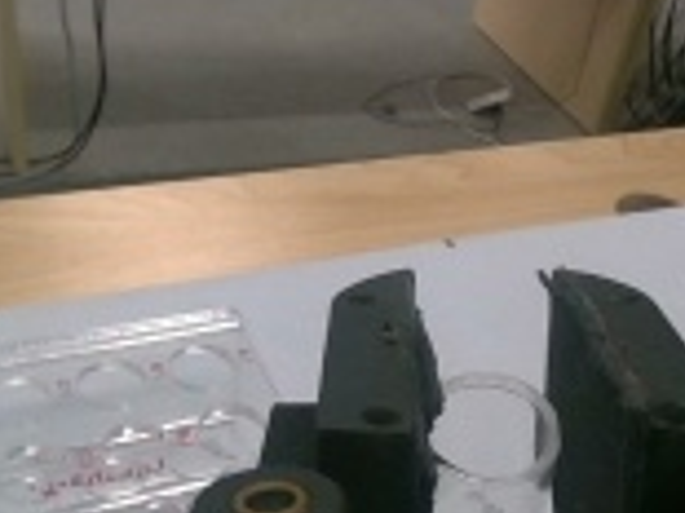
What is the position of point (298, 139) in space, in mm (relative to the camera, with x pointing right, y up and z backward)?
(-81, 218, -1851)

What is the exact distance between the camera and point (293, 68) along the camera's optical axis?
6.864 feet

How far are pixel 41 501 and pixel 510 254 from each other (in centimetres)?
27.2

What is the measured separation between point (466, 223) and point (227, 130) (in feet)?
4.586

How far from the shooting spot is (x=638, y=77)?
194.7 centimetres

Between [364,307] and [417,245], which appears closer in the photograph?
[364,307]

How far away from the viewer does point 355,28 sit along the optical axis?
2.307 m

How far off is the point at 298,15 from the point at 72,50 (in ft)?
1.959

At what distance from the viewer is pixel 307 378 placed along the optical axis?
354 mm

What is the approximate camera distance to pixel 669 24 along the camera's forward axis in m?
1.880

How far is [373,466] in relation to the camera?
0.079 metres

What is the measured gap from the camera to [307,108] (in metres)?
1.966

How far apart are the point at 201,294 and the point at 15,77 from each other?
1.312 m

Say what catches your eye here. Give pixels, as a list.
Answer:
- clear rack (90, 475)

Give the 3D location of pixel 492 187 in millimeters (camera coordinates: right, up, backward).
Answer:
(82, 37, -524)

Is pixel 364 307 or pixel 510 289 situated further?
pixel 510 289

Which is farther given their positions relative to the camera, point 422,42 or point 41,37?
point 422,42

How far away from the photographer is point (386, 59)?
2.198 m
